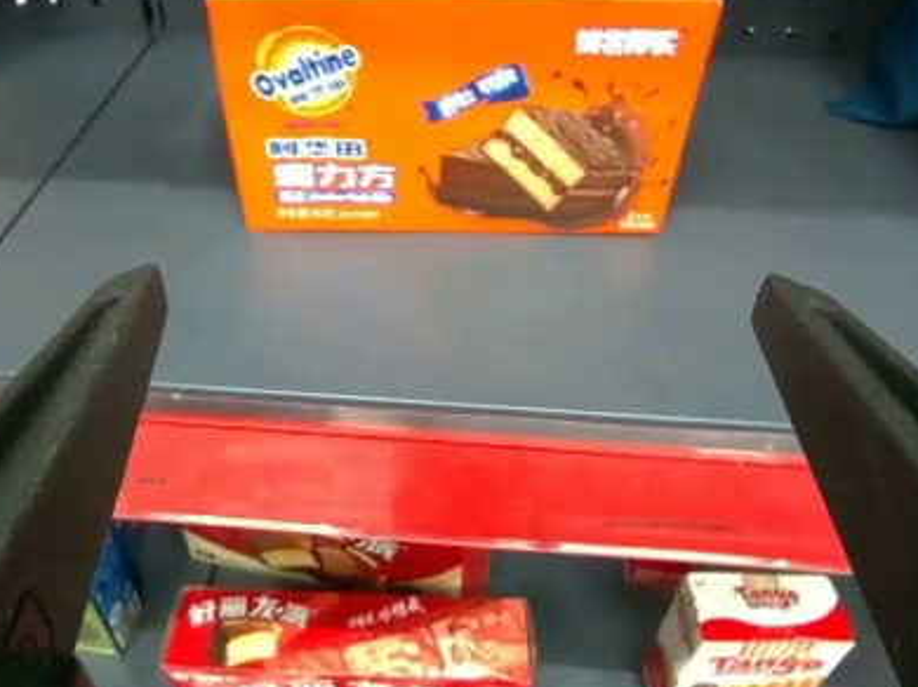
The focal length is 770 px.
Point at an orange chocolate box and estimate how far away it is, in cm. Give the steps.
Pixel: (302, 657)
Edges: (163, 654), (533, 658)
Apparent size = √((533 − 163)² + (658 − 654)²) = 370 px
Actual size ≈ 23.8 cm
Distance = focal length × actual size ÷ apparent size = 770 × 23.8 ÷ 370 = 49.5 cm
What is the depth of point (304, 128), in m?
0.31
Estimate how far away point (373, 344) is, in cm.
28.6
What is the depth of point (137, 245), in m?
0.33
